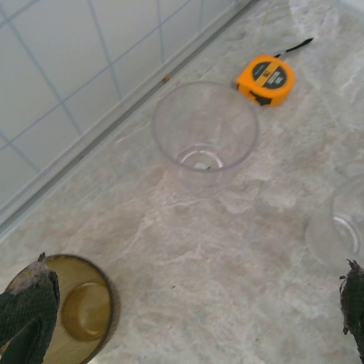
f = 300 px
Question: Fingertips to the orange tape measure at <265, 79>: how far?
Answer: Around 29.7 centimetres.

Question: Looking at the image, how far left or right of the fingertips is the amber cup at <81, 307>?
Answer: Left 10.4 centimetres.

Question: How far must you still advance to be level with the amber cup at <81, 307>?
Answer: Around 10.9 centimetres.

